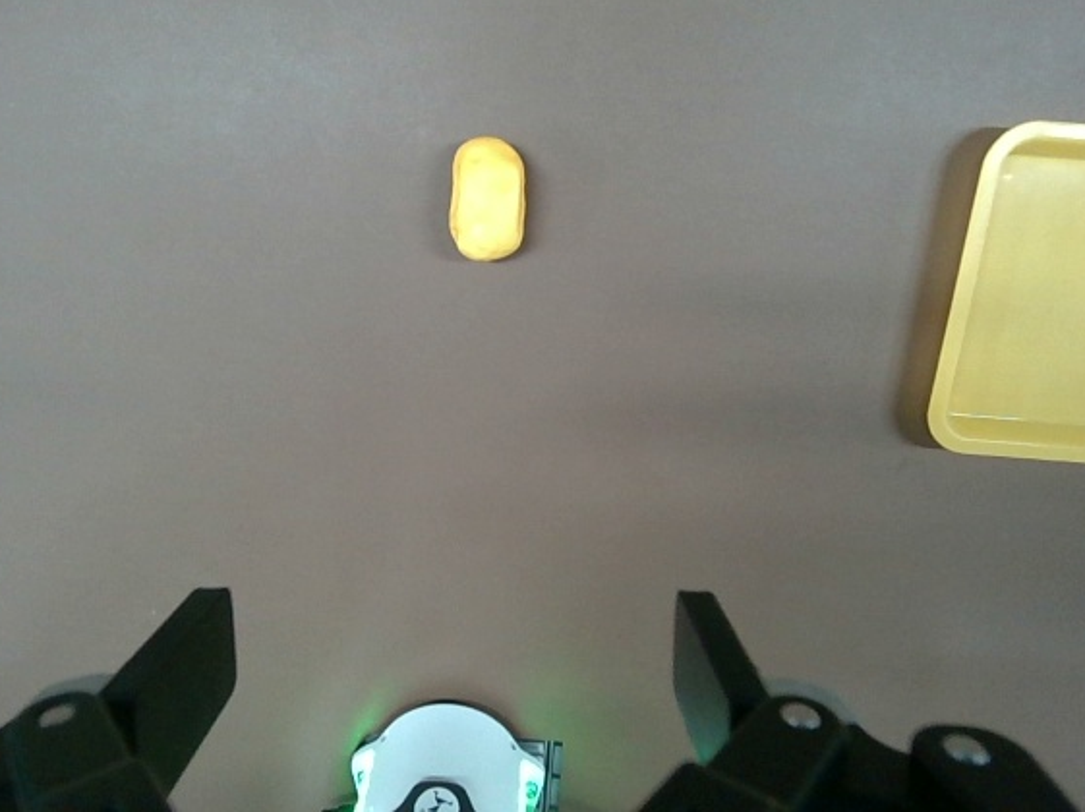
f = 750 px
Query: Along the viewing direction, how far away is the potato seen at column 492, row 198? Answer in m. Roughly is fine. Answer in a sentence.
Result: The z-distance from the camera to the potato seen at column 492, row 198 is 0.56 m.
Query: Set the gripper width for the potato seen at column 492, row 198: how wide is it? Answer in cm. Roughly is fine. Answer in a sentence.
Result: The physical width of the potato seen at column 492, row 198 comes out to 6 cm.
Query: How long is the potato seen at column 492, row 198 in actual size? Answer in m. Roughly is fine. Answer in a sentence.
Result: Tip to tip, the potato seen at column 492, row 198 measures about 0.09 m.
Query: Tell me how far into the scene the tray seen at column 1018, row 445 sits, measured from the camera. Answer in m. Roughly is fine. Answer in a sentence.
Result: Along the camera's viewing axis, the tray seen at column 1018, row 445 is 0.61 m out.
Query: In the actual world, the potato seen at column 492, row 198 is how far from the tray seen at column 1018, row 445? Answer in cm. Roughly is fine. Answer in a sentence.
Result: Between the potato seen at column 492, row 198 and the tray seen at column 1018, row 445, the distance is 47 cm.
